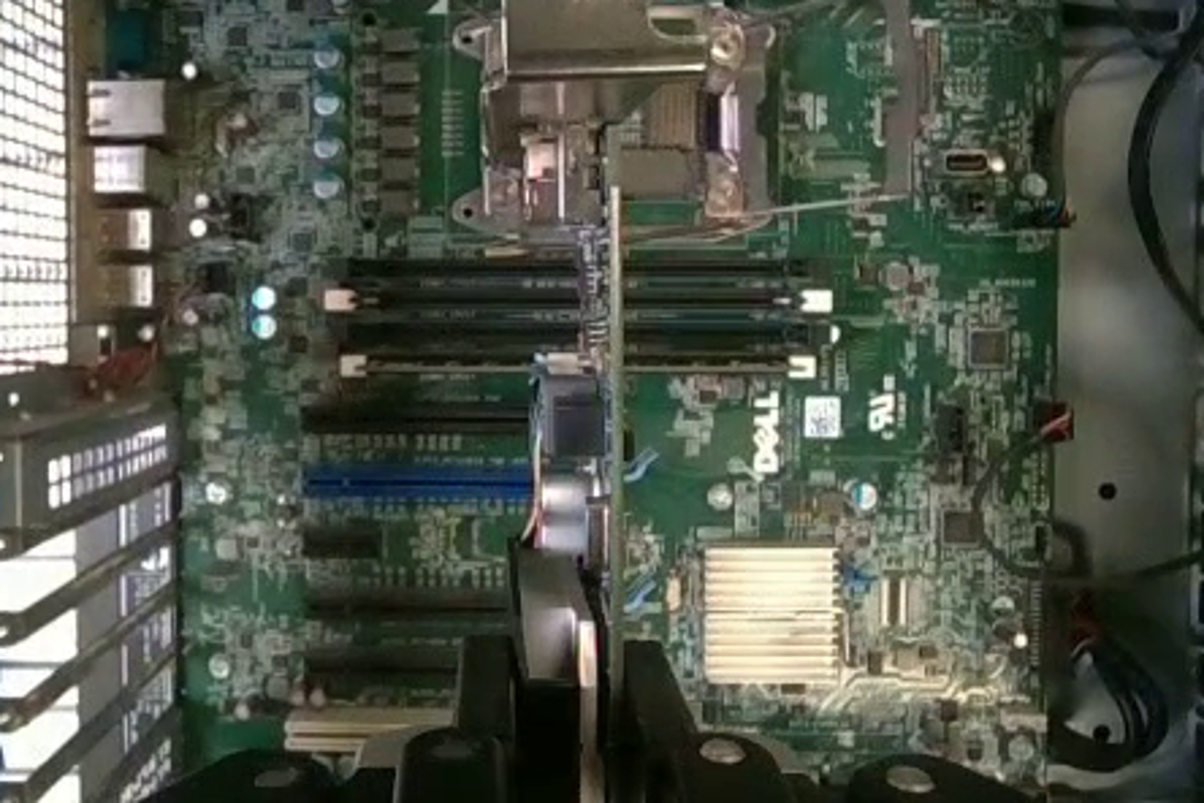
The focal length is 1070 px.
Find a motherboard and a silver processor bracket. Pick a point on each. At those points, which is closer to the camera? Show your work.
Motherboard: at (839, 318), depth ≈ 34.0 cm
Silver processor bracket: at (578, 52), depth ≈ 13.1 cm
Compare the depths: 13.1 < 34.0
Answer: silver processor bracket
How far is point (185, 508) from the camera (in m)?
0.355
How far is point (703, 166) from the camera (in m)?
0.338
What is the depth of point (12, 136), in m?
0.280
